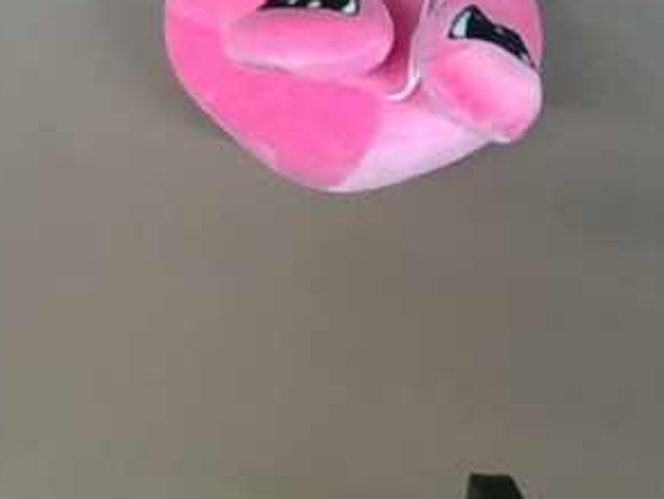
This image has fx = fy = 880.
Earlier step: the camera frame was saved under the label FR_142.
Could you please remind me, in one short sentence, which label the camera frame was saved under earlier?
The camera frame was saved under the label FR_142.

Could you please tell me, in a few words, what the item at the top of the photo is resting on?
A plain grey-brown surface

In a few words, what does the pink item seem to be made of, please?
Soft, plush fabric

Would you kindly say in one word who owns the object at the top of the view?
Unknown

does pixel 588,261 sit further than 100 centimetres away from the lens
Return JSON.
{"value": false}

